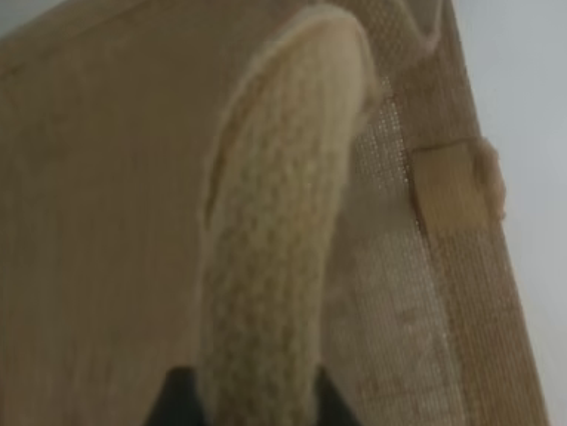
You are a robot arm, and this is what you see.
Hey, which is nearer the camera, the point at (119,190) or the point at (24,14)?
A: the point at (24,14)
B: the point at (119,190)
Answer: B: the point at (119,190)
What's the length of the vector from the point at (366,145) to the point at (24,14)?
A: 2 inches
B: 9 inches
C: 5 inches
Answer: B: 9 inches
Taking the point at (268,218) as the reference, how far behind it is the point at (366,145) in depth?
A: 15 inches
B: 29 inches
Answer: A: 15 inches
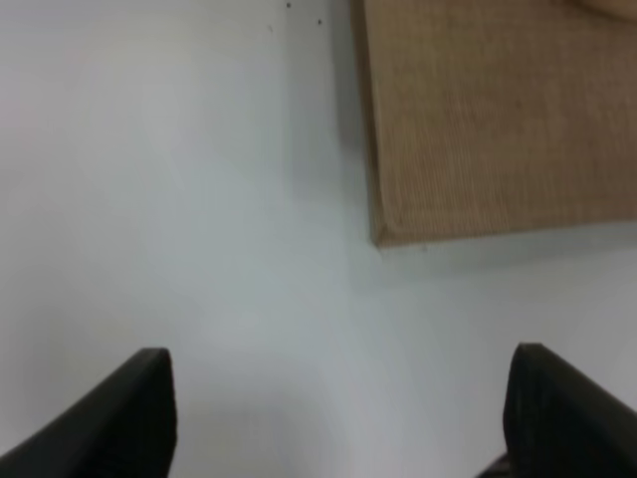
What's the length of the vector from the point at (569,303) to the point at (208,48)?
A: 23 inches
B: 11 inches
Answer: B: 11 inches
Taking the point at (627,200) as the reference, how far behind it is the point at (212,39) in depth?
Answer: 3 inches
